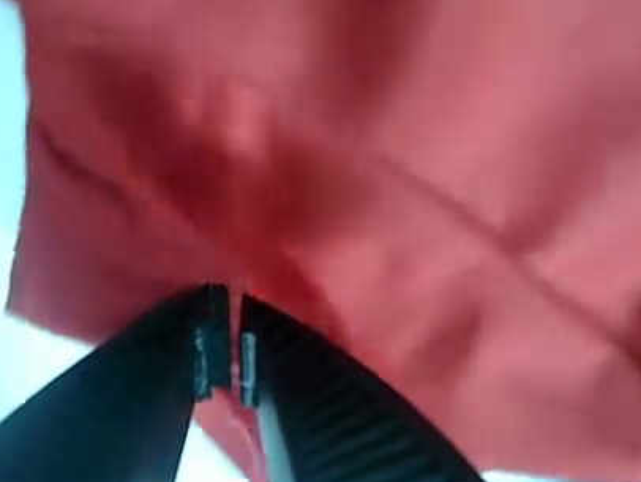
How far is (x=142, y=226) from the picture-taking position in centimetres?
13.1

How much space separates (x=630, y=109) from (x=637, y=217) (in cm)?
2.0

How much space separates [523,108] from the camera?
11.7 cm

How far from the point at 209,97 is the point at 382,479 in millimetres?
66

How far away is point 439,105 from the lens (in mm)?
116

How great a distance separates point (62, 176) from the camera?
126 millimetres

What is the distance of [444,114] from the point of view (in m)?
0.117

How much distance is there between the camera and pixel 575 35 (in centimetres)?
11.0

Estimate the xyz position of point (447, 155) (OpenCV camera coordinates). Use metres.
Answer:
(0.022, -0.015, 0.122)

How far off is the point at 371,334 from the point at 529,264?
34 mm

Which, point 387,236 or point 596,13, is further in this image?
point 387,236

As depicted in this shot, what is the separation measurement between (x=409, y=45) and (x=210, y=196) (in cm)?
4.5

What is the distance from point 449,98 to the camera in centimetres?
11.5

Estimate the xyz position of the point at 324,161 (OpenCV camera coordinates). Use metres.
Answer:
(0.001, -0.014, 0.124)

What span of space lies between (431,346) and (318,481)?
0.213 feet

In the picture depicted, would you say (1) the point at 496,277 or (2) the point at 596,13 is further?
(1) the point at 496,277

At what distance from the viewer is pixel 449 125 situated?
118mm

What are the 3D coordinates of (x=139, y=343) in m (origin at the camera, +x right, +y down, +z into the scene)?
(-0.029, 0.017, 0.115)

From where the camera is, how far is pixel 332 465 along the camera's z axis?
9.0cm

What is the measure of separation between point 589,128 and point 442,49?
0.093 ft
